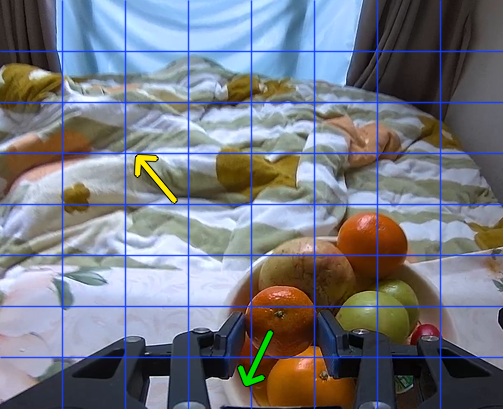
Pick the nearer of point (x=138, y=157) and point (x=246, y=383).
point (x=246, y=383)
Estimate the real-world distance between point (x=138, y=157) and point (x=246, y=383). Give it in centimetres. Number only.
54.7
